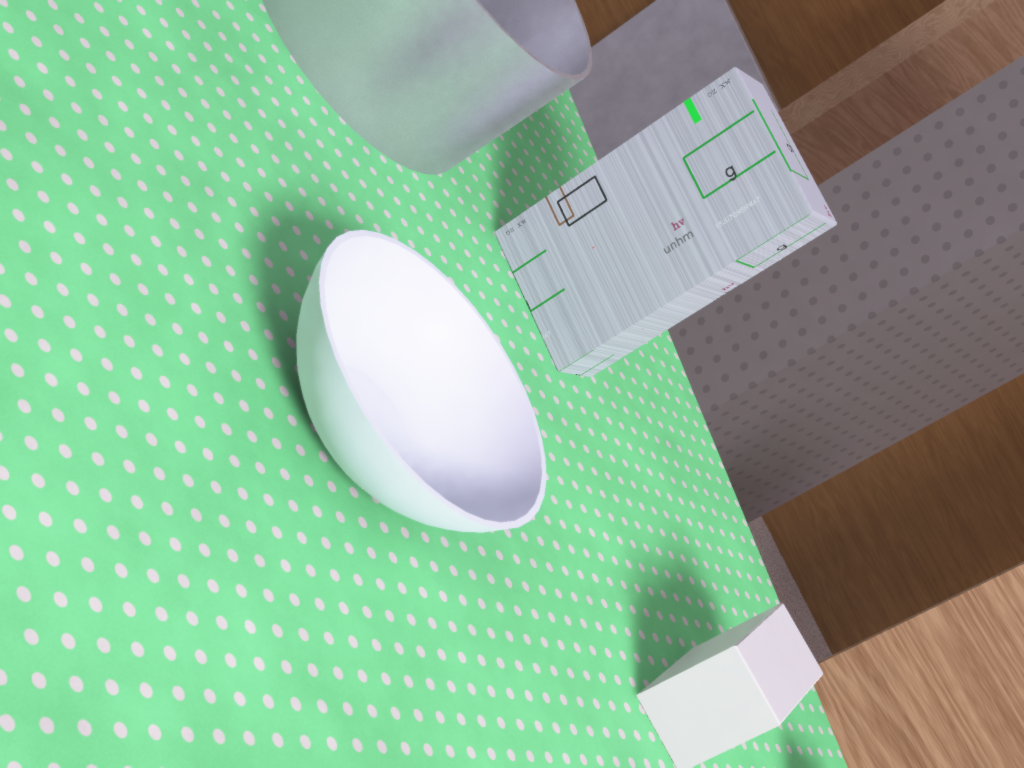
Less than 1.5 metres between the lens and the box at pixel [663, 225]? (yes/no)
yes
Less than 1.5 metres between the lens and the bowl at pixel [416, 390]? (yes/no)
yes
Less than 5.8 metres between the lens and the surface at [795, 437]? (yes/no)
yes
Less than 2 metres between the lens and the surface at [581, 27]? (yes/no)
yes
Less than 1 metre between the lens and the surface at [768, 649]? (yes/no)
yes
Less than 0.51 metres between the lens and the surface at [475, 363]? (yes/no)
no
